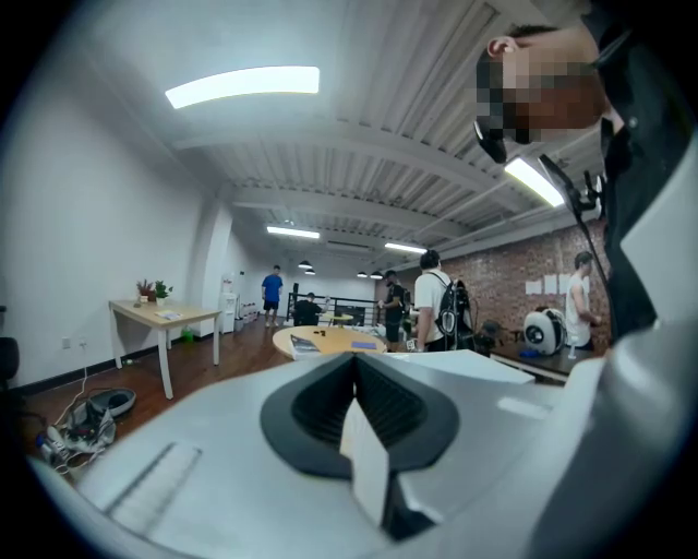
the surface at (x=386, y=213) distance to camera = 299.3 cm.
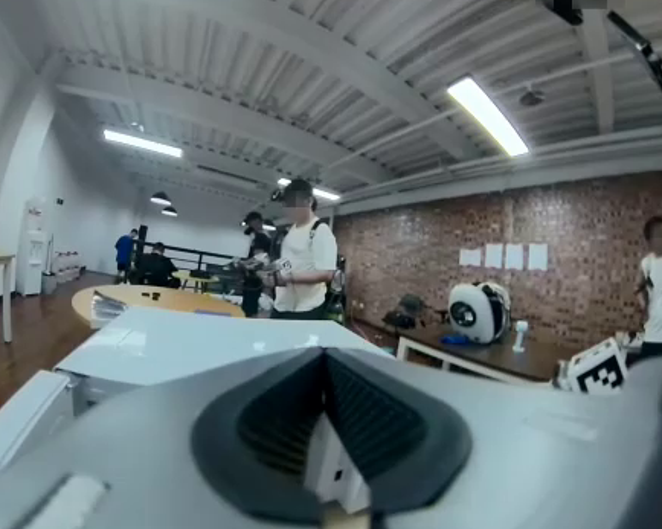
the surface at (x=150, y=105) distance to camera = 180.3 cm.
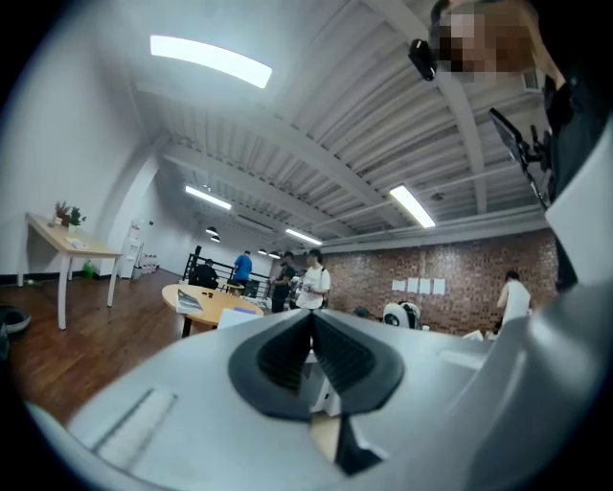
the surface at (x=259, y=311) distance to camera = 135.2 cm.
